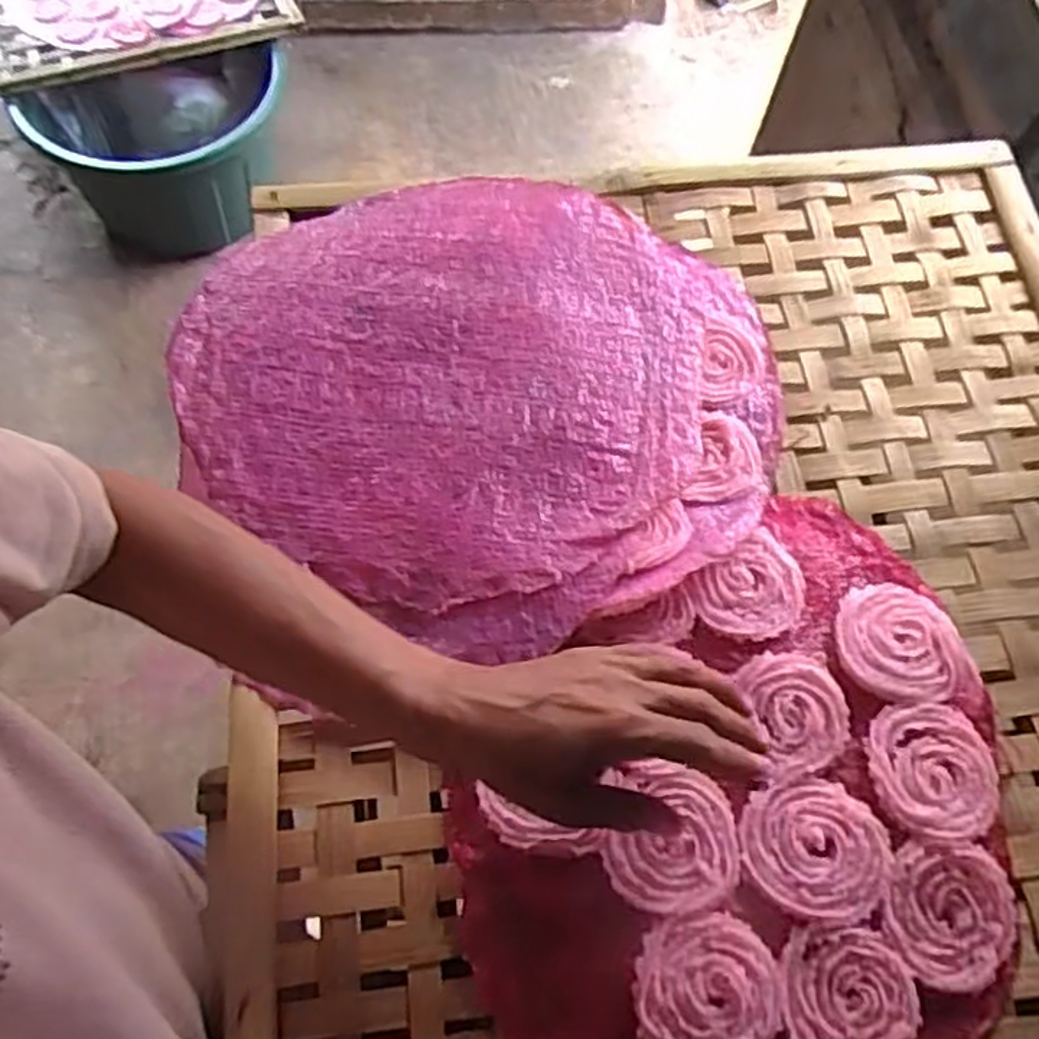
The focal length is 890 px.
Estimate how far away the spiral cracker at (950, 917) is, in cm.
48.9
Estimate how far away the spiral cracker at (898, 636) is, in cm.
54.1
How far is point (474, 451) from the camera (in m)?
0.589
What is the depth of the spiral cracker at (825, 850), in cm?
49.9
